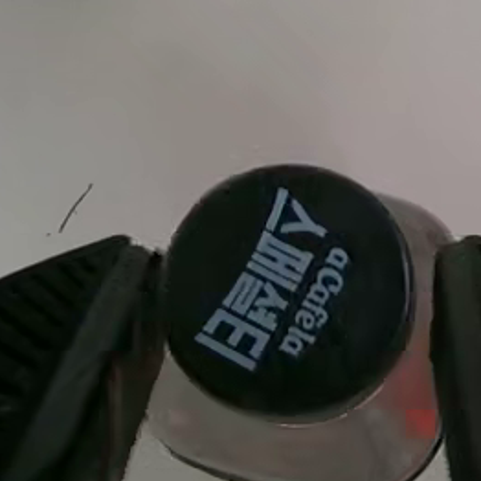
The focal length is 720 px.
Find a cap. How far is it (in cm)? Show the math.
Position in the image: (287, 268)
Opposite edges: (288, 166), (288, 417)
Apparent span = 417 − 166 = 251 px
Real span ≈ 3.8 cm
Depth = focal length × real span ÷ apparent span = 720 × 3.8 ÷ 251 = 10.9 cm
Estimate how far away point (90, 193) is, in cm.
28.5
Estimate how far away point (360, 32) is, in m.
0.305
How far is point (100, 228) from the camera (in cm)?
28.1
